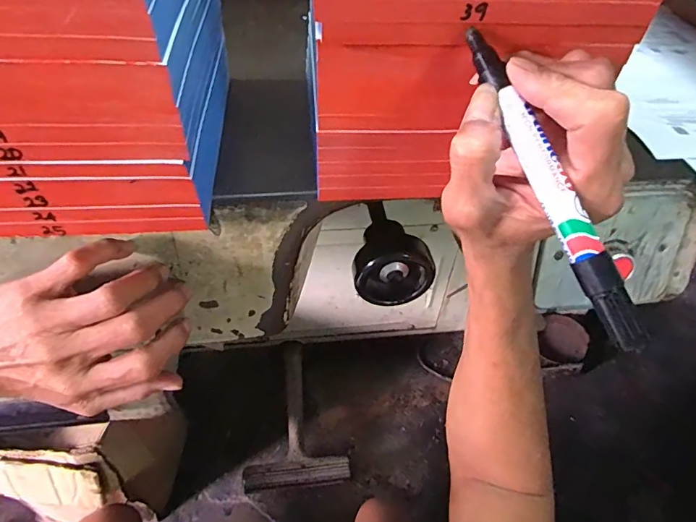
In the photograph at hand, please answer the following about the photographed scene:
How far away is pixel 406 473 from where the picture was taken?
3.350 ft

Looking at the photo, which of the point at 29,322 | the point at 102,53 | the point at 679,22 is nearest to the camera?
the point at 102,53

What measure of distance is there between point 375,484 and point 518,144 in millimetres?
984

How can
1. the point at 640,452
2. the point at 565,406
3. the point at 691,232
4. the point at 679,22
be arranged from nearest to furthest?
1. the point at 691,232
2. the point at 679,22
3. the point at 640,452
4. the point at 565,406

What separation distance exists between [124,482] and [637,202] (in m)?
0.892

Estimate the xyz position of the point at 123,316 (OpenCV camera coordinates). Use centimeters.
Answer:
(-13.0, 3.2, 25.8)

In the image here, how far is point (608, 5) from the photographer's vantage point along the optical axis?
8.39 inches

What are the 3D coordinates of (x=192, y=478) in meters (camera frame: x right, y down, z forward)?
(-0.343, 0.482, 0.987)

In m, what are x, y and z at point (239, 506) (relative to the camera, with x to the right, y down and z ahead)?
(-0.231, 0.524, 0.952)

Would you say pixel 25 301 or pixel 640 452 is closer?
pixel 25 301

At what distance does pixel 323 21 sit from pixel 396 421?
1.034 meters

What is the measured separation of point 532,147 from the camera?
20.0 cm

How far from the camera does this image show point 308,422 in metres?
1.090

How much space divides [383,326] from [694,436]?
35.10 inches

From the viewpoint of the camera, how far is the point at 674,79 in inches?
17.63

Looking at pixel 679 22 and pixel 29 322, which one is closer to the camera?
pixel 29 322

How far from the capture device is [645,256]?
0.362 meters

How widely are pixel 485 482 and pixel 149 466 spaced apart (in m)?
0.723

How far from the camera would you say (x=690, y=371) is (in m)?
1.279

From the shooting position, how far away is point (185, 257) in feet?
1.021

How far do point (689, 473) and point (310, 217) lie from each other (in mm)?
1337

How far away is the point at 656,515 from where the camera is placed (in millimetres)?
1006

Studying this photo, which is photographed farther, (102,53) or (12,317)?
(12,317)
